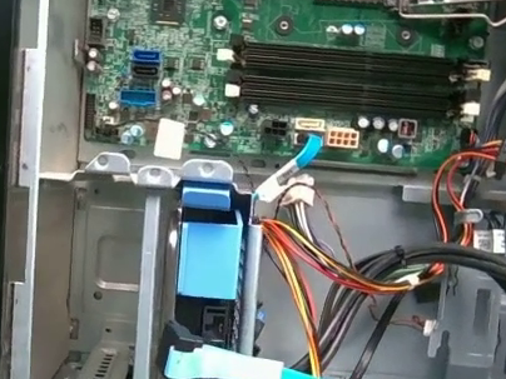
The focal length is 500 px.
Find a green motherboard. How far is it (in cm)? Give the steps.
Pixel: (246, 26)
Opposite edges: (87, 38), (484, 38)
Size in the image = 484 - 87 = 397 px
Real size: about 24.4 cm
Depth = focal length * real size / size in the image = 500 * 24.4 / 397 = 30.7 cm
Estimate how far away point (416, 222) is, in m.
0.328
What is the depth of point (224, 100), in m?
0.309
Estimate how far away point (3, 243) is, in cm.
16.0
